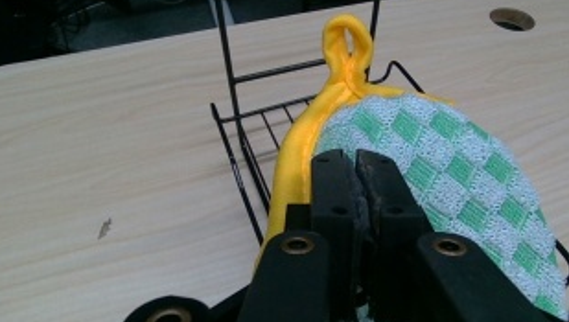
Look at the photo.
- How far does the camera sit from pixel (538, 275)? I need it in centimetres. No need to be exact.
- approximately 11 centimetres
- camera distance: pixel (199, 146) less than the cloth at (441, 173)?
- nope
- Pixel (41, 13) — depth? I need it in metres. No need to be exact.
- approximately 1.50 metres
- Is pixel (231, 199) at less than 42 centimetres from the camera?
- yep
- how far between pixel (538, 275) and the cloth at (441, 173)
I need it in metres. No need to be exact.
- approximately 0.04 metres
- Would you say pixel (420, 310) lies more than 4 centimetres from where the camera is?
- yep
